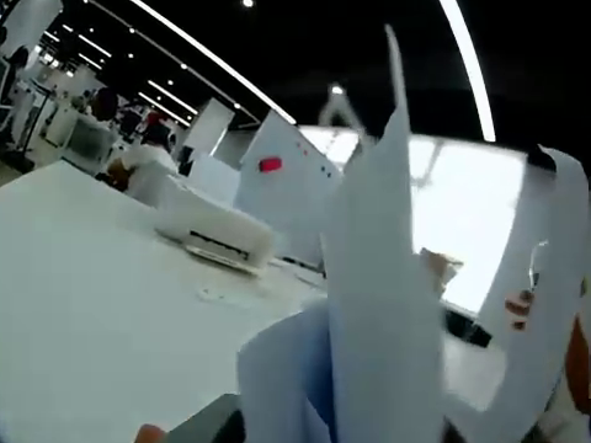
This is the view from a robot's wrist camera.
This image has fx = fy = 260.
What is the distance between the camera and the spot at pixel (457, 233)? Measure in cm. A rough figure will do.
Approximately 228 cm
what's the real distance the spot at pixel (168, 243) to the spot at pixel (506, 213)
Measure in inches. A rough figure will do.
Approximately 109 in
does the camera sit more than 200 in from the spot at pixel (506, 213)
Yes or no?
No
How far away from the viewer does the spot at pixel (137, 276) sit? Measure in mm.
Approximately 371 mm
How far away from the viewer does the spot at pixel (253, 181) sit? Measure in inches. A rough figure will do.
Approximately 46 in
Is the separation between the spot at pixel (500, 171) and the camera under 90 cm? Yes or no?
No
